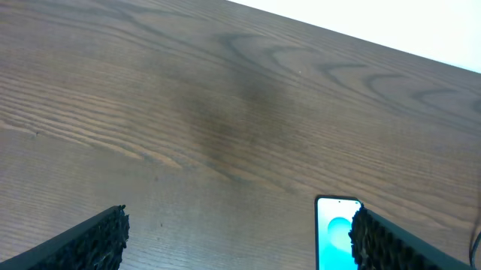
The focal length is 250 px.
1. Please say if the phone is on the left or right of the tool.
right
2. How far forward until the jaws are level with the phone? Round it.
around 9 inches
